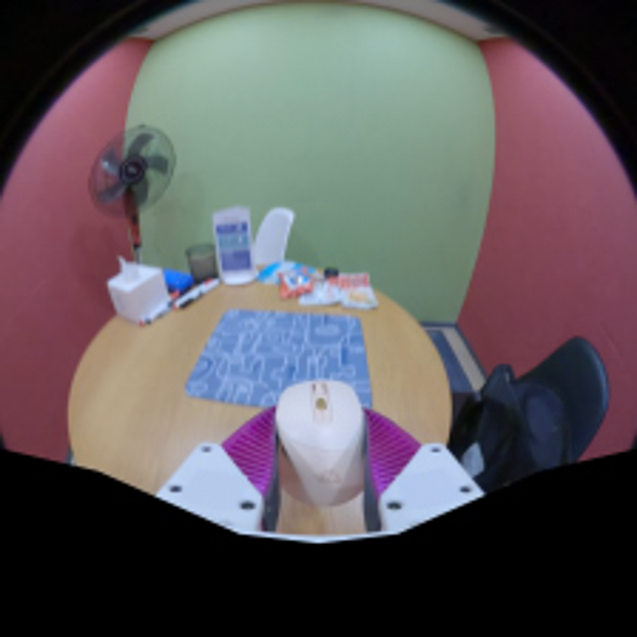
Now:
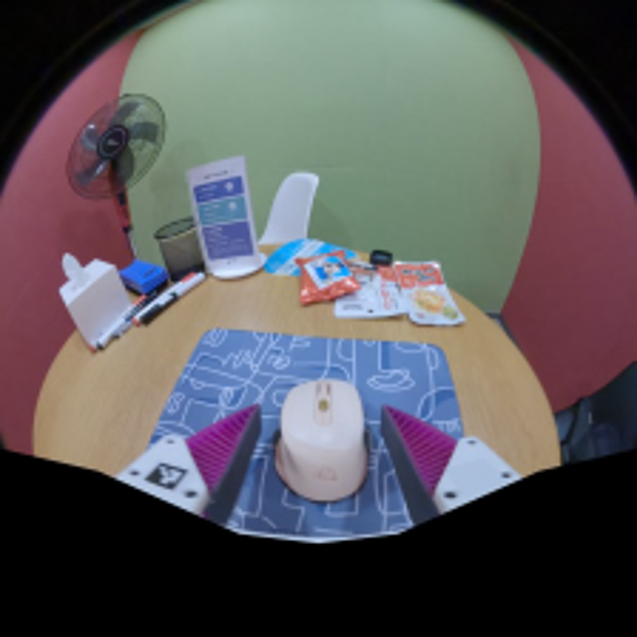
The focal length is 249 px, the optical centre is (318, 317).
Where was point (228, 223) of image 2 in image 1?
[237, 249]
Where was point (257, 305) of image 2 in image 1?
[255, 298]
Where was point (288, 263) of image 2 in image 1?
[272, 275]
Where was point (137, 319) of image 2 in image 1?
[177, 305]
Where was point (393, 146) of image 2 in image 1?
[356, 184]
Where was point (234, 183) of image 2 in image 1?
[242, 225]
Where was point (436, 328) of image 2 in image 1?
[358, 310]
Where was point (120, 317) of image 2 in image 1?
[163, 303]
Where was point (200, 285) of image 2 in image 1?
[217, 288]
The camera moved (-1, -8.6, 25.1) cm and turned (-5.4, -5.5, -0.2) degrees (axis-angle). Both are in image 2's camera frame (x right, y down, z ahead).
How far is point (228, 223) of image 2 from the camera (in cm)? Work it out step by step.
In image 1: (237, 249)
Lens distortion: too large to triangulate
Depth ≈ 36.0 cm
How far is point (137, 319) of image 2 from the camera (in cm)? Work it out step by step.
In image 1: (177, 305)
Lens distortion: too large to triangulate
Depth ≈ 31.1 cm
